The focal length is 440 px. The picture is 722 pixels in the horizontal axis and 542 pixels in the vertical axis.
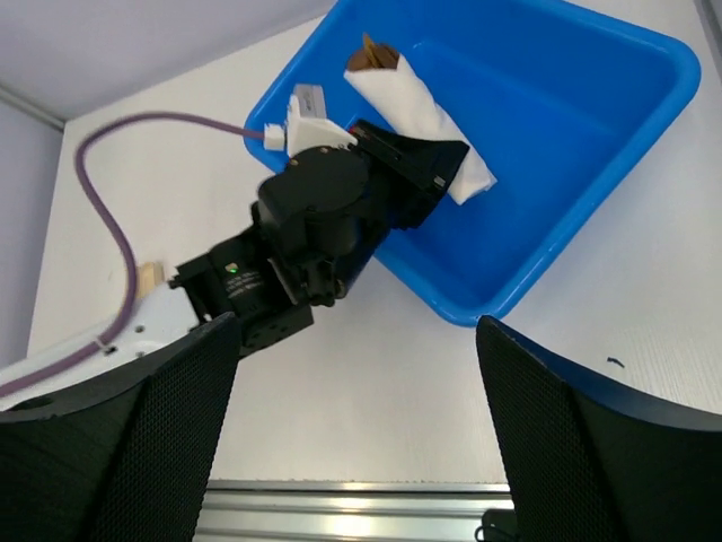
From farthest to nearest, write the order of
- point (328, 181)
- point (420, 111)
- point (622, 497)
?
point (420, 111) → point (328, 181) → point (622, 497)

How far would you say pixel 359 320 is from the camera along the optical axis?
1.824 ft

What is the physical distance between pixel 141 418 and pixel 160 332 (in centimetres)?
22.2

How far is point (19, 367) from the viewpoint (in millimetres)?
273

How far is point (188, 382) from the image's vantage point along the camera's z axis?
10.7 cm

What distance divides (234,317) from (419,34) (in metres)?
0.578

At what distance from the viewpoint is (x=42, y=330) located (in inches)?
31.34

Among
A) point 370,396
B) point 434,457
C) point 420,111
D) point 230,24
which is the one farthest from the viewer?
point 230,24

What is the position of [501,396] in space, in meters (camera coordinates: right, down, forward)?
(0.039, 0.036, 0.124)

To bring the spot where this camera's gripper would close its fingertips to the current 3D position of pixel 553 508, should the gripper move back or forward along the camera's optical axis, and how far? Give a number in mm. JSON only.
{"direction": "back", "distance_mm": 59}

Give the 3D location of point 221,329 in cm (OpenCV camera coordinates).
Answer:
(-4.2, 1.7, 13.2)

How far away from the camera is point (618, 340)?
44.2 cm

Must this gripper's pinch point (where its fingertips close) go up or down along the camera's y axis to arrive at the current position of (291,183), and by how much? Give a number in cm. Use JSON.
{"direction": "up", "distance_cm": 7.3}

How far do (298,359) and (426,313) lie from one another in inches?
7.09

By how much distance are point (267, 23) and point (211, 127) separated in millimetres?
198

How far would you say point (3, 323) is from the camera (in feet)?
2.639

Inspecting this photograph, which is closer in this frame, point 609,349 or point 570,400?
point 570,400

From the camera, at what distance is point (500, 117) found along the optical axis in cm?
54.6

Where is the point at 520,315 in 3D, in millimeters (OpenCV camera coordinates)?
(173, 49, 484)

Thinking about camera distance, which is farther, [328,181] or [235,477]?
[235,477]

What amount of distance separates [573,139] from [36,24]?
0.845 metres

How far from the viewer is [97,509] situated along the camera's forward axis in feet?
0.239

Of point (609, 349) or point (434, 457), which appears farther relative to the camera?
point (434, 457)

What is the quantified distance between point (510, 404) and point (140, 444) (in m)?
0.088

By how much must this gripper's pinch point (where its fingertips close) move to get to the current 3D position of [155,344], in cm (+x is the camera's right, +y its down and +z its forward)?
(-13.1, 3.0, 13.3)

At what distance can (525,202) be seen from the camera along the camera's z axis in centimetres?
51.1

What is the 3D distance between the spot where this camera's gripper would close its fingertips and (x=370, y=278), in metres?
0.416
